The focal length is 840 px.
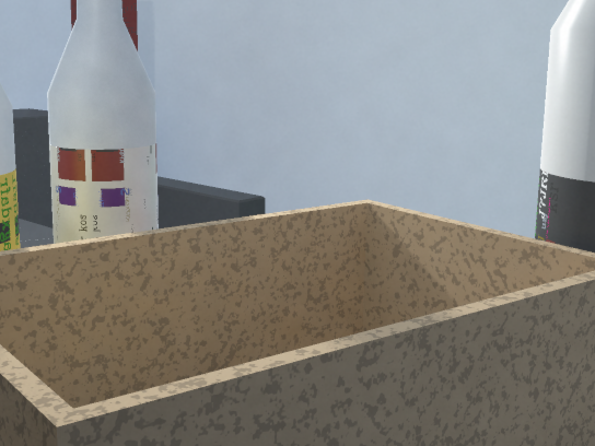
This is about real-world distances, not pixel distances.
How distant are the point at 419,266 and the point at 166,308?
0.159 meters

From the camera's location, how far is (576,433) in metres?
0.402

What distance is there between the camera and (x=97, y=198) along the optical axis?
1.889 ft

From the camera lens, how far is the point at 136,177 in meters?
0.585

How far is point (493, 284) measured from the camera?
479 mm

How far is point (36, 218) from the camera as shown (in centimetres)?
231.3

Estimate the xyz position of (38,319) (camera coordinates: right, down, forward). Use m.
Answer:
(-0.132, 0.050, 0.428)

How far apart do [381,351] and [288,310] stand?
0.225 m

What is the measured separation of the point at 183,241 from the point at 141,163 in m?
0.133

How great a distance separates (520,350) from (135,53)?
0.353 meters

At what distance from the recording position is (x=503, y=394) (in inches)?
14.19

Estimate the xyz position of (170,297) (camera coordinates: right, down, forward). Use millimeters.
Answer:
(-72, 42, 475)

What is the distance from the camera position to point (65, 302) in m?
0.436

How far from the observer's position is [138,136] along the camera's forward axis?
581 mm

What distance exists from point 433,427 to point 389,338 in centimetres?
5.0

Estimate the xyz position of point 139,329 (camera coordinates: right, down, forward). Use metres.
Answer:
(-0.088, 0.059, 0.466)

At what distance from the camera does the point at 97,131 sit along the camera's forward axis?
1.857 feet

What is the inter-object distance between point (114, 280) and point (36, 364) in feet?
0.192
